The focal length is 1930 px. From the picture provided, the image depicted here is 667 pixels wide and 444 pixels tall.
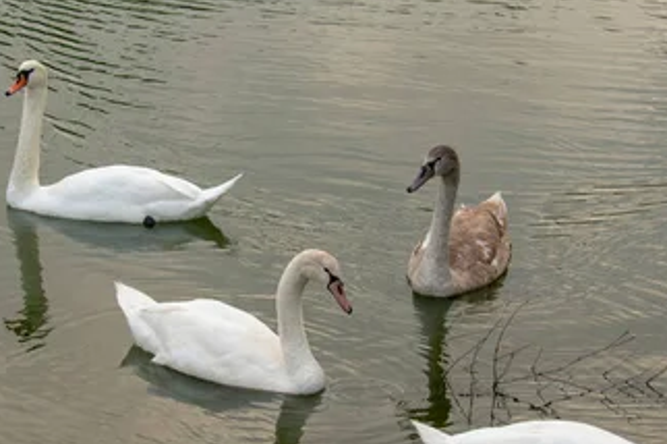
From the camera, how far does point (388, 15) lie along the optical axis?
70.2 feet

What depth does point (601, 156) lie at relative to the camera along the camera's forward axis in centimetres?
1662

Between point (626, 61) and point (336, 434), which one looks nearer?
point (336, 434)

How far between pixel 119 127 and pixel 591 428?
25.2 ft

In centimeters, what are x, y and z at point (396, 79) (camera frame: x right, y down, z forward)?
(62, -140, 1903)

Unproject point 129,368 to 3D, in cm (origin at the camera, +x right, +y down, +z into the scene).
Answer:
(-128, 92, 1212)

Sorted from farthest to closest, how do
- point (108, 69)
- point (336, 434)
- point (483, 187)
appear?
point (108, 69)
point (483, 187)
point (336, 434)

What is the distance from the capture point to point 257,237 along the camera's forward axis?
14.5m

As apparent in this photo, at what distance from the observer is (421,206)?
1526 cm

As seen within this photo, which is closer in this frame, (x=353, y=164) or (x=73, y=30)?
(x=353, y=164)

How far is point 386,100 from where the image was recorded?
1828cm

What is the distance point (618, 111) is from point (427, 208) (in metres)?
3.48

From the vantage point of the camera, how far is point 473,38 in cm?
2066

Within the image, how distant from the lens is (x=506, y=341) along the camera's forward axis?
12.6m

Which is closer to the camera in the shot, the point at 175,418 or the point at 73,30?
the point at 175,418

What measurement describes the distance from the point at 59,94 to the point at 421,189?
4172 millimetres

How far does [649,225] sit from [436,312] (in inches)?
95.5

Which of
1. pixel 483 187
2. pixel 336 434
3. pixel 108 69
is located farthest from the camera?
pixel 108 69

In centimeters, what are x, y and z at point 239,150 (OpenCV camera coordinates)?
(-81, -62, 1662)

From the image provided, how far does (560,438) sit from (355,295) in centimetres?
336

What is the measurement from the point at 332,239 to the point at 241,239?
2.31 feet

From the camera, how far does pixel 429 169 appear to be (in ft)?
45.0

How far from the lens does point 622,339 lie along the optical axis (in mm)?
12638
